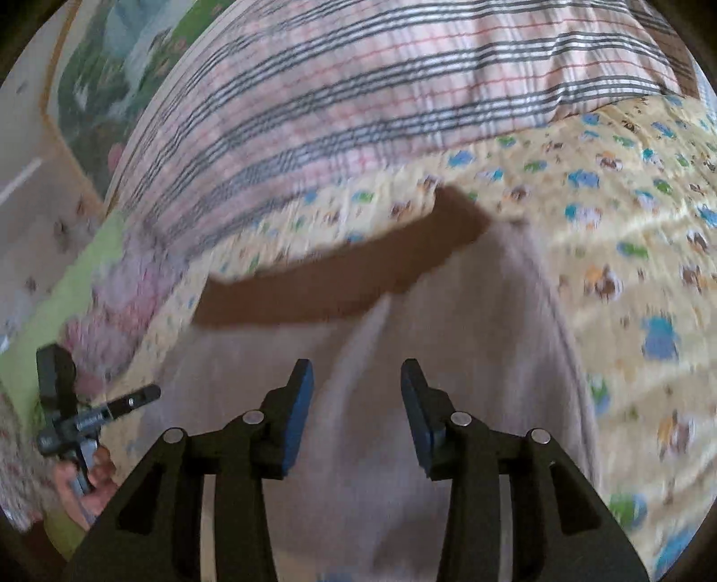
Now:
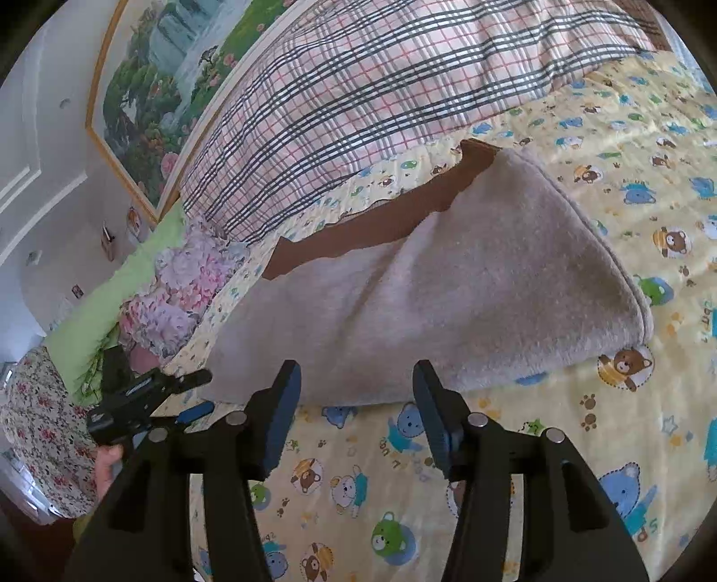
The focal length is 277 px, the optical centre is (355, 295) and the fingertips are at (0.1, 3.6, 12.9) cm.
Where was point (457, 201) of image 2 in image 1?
[420, 285]
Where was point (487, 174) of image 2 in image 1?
[465, 256]
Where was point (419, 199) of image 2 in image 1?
[370, 266]
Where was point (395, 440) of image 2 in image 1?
out of view
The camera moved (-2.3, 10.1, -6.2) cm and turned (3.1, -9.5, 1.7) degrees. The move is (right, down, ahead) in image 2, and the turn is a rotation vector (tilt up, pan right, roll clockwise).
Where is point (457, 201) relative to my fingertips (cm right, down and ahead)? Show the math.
Match in image 1: (420, 285)
Lens distortion: too large to triangulate
Depth ≈ 24.1 cm
Right of the camera ≈ 9.7 cm
Down from the camera ≈ -9.0 cm
From the fingertips = (right, down, depth) - fingertips = (9.7, -9.0, 24.1) - (0.1, 3.6, 12.9) = (9.6, -12.6, 11.2) cm
If I closed now, would that point be between the fingertips? no
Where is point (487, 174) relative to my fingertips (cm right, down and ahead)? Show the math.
Match in image 1: (465, 256)
Lens distortion: too large to triangulate
Depth ≈ 22.1 cm
Right of the camera ≈ 12.5 cm
Down from the camera ≈ -11.4 cm
From the fingertips = (right, down, depth) - fingertips = (12.5, -11.4, 22.1) - (0.1, 3.6, 12.9) = (12.4, -15.0, 9.2) cm
If I closed now, would that point be between the fingertips? no
